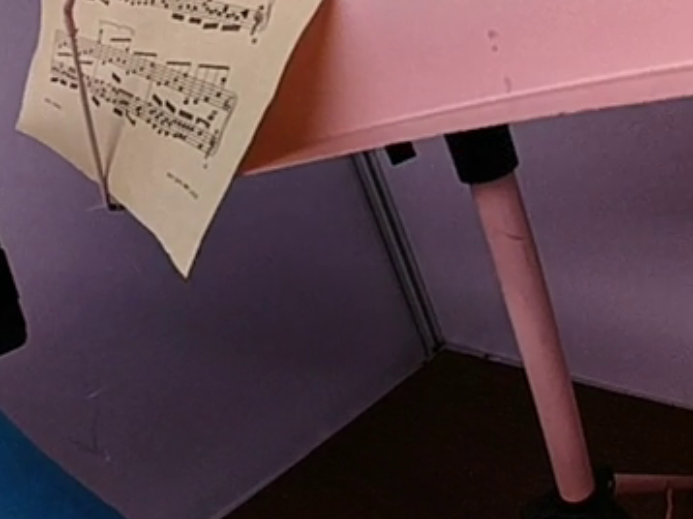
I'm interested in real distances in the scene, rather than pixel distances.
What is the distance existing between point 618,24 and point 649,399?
0.654m

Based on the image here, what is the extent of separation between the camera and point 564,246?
0.720 m

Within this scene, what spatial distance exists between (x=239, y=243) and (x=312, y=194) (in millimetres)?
129

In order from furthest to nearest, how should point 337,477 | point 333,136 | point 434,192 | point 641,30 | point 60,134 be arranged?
point 434,192 > point 337,477 > point 60,134 > point 333,136 > point 641,30

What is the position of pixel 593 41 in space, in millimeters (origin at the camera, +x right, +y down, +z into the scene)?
(61, -54, 149)

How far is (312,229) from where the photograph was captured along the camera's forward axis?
91.9 cm

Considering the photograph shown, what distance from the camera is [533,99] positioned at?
0.168 meters

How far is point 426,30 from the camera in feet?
0.596

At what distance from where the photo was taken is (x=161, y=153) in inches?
9.77

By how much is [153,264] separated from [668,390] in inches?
24.86

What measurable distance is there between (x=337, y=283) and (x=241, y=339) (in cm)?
16.8

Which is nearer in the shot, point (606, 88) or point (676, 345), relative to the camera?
point (606, 88)

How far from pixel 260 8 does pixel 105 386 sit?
0.664m

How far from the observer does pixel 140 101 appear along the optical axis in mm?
260

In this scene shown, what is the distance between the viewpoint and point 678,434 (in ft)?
2.037

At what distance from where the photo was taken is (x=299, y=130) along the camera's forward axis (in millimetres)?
223

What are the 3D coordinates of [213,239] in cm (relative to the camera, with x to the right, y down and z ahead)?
(-17.1, -2.6, 83.8)

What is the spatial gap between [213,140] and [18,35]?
1.948ft

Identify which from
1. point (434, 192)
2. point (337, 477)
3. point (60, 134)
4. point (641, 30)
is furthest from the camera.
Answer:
point (434, 192)

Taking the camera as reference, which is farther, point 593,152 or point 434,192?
point 434,192

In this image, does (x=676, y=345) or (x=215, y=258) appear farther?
(x=215, y=258)

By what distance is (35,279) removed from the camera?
0.712 meters

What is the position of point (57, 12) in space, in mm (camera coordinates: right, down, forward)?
(-153, -130, 308)
